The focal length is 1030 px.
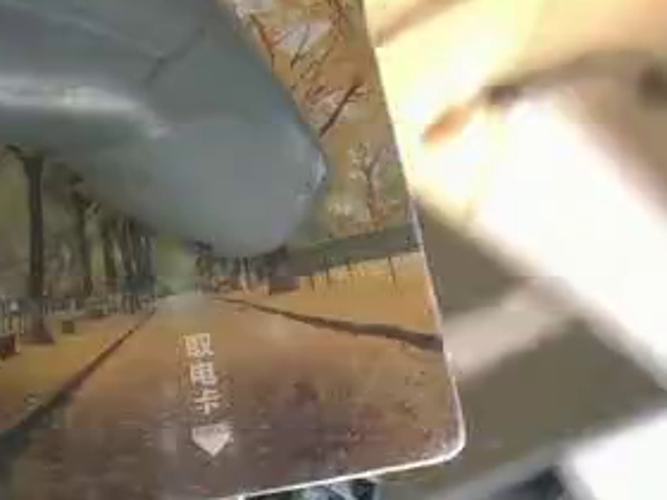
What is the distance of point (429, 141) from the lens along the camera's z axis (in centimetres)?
60.4

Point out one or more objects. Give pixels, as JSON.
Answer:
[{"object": "card", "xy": [198, 291]}]

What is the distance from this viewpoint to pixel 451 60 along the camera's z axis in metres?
0.56

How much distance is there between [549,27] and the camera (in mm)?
582

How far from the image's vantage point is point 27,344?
12.0cm
